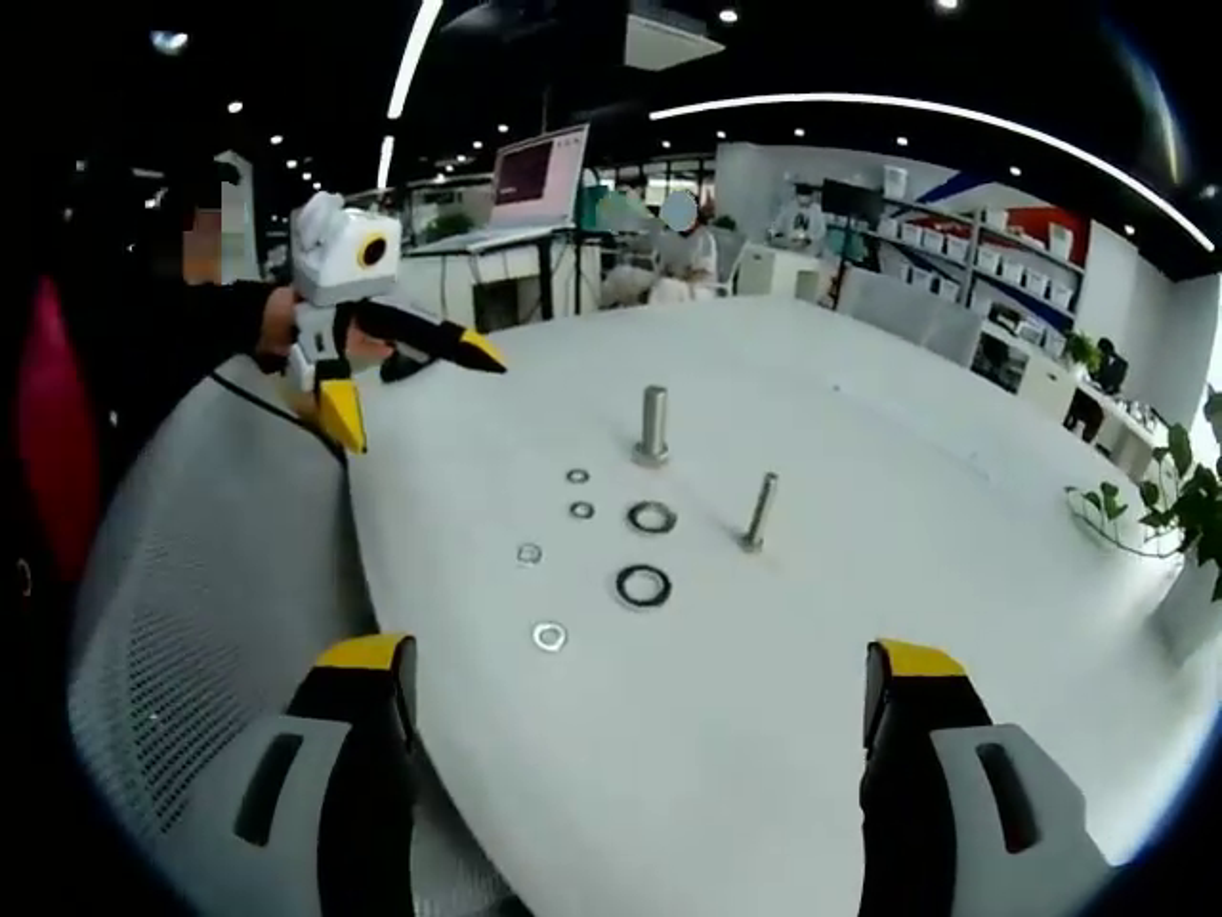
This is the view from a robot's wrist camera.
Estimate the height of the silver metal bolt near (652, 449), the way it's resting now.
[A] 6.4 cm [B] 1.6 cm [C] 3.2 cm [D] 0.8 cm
A
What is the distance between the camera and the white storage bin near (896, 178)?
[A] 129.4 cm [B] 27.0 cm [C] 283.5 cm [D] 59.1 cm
C
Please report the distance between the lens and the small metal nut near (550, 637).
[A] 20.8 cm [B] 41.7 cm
A
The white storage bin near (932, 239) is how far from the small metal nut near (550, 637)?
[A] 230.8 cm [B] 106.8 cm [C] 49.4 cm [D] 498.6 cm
D
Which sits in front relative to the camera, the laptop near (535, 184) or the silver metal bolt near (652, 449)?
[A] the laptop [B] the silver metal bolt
B
